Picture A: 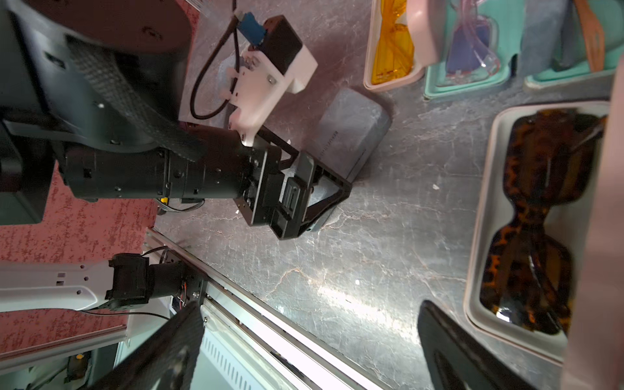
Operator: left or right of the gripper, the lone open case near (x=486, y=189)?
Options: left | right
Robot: right
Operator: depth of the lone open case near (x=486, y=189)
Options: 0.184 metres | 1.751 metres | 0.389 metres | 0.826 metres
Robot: 0.184 metres
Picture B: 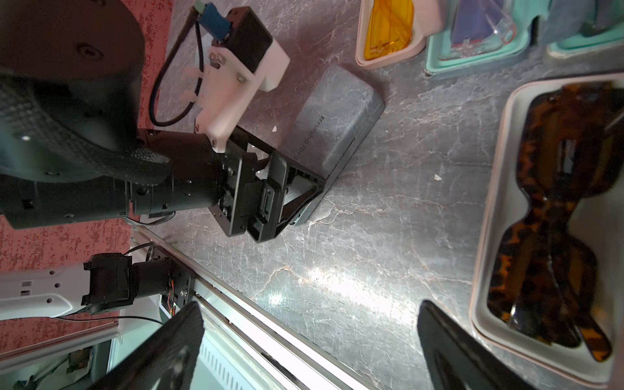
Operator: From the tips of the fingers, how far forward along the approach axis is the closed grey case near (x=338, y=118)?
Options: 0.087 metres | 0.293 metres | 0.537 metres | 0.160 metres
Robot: 0.160 metres
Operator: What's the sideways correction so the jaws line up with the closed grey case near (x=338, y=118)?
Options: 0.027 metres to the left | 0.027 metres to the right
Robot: 0.027 metres to the right
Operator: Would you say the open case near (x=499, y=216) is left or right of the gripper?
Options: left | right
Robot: right
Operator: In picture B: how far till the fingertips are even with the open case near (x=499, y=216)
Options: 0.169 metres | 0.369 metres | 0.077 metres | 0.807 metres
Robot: 0.077 metres
